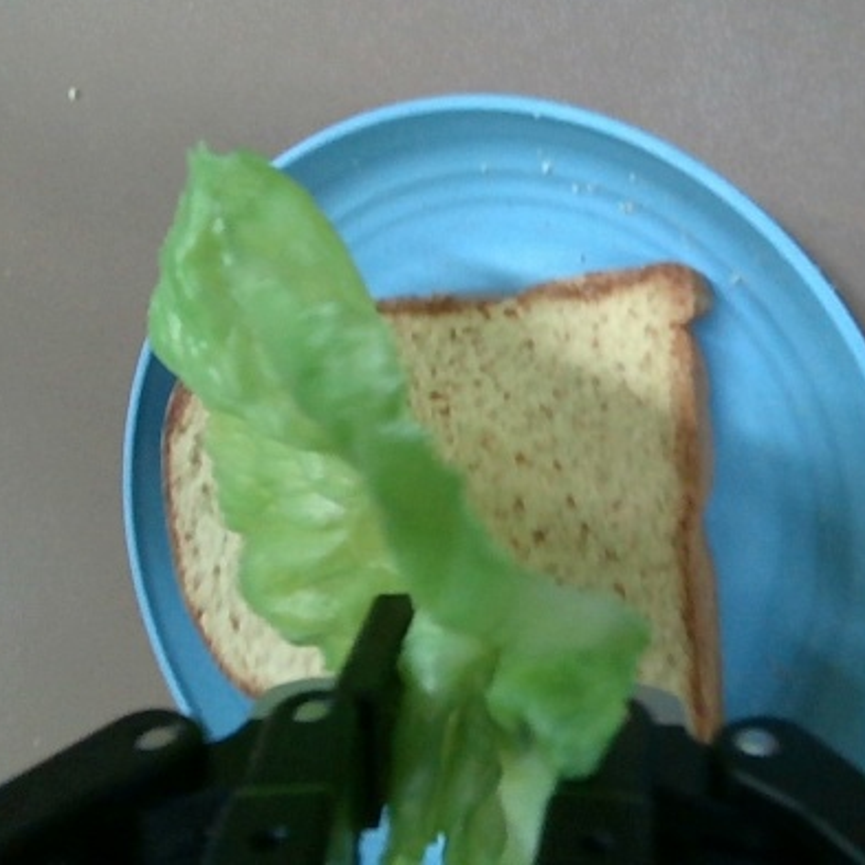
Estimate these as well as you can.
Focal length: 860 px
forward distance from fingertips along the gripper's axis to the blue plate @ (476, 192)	0.04 meters
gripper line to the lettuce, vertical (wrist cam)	0.03 meters up
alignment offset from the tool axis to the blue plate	0.00 meters to the left; 0.09 meters up
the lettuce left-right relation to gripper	left
